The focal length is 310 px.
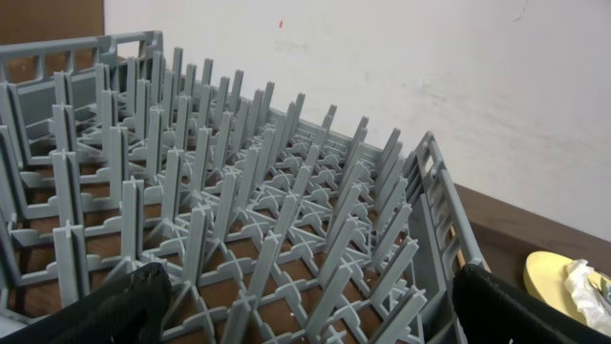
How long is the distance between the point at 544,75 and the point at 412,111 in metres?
0.210

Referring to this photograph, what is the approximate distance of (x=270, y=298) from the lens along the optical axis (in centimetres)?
26.4

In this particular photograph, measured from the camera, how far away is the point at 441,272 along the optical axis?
0.287 m

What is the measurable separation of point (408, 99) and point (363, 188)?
21.6 centimetres

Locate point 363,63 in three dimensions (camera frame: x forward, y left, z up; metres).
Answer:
(0.550, -0.098, 0.193)

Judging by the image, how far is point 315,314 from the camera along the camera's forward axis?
236mm

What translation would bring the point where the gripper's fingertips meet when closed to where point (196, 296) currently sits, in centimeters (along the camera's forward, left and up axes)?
(14.7, 8.7, -6.4)

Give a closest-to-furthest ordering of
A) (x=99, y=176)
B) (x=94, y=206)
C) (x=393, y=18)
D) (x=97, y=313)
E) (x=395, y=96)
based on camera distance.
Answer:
(x=97, y=313), (x=94, y=206), (x=99, y=176), (x=393, y=18), (x=395, y=96)

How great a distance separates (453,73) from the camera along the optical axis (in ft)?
1.727

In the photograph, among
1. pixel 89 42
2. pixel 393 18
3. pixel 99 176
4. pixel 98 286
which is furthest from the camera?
pixel 393 18

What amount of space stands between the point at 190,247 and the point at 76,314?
170mm

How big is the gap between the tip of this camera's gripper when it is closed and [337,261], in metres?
0.191

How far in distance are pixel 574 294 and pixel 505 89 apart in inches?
12.74

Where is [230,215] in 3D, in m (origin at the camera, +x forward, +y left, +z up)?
(0.283, 0.070, -0.039)

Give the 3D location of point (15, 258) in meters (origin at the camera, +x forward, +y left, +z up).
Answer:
(0.217, 0.206, -0.061)

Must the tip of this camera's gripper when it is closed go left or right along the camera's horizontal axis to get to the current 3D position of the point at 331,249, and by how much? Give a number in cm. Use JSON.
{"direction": "right", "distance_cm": 2.2}

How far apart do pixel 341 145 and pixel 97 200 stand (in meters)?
0.373

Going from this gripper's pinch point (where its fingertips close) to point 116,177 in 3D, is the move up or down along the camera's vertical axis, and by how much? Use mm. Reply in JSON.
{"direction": "up", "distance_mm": 29}

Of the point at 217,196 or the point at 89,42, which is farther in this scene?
the point at 89,42

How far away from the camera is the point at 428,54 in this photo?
52.3 centimetres

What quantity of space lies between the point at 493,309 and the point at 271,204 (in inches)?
11.87

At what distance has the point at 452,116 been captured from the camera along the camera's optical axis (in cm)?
55.7

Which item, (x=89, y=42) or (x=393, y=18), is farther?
(x=393, y=18)

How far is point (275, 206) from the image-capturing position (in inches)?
14.15

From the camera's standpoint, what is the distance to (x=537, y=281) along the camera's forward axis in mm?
404

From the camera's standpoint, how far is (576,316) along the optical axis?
0.367 m

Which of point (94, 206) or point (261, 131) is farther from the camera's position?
point (261, 131)
